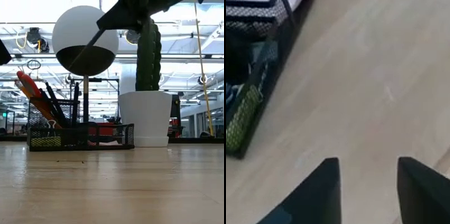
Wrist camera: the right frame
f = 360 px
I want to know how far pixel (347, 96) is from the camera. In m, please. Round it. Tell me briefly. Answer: The distance between the lens and pixel (347, 96) is 0.26 m.
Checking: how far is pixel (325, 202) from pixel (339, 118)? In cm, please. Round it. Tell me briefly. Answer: Measured in 3D, the distance from pixel (325, 202) to pixel (339, 118) is 18 cm.
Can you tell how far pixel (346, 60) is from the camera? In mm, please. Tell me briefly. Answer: From where the picture was taken, pixel (346, 60) is about 284 mm away.
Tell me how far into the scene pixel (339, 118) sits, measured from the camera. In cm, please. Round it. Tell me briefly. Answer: The distance from the camera to pixel (339, 118) is 26 cm.
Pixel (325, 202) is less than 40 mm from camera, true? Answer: no
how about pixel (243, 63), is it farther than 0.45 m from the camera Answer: no
